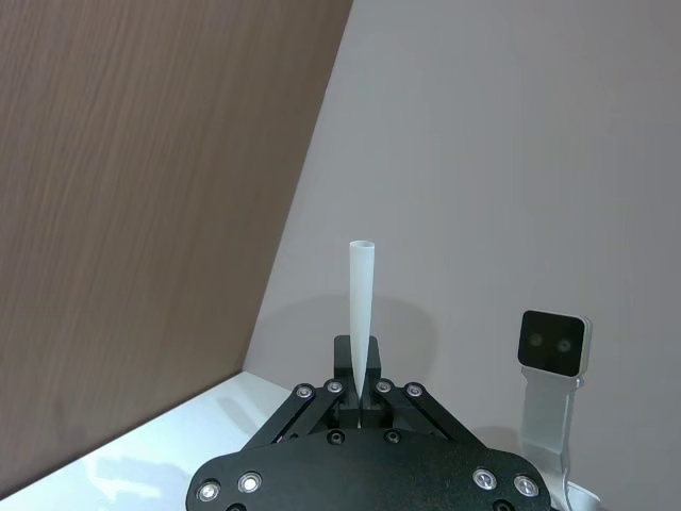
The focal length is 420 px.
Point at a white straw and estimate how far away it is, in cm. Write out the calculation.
Position in the image: (360, 249)
Edges: (362, 241), (362, 390)
Apparent size = 390 - 241 = 149 px
Real size ≈ 5.6 cm
Distance = focal length · real size / apparent size = 420 · 5.6 / 149 = 15.8 cm
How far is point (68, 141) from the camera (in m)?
0.330
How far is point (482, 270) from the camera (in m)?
0.701
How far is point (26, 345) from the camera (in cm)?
35.6
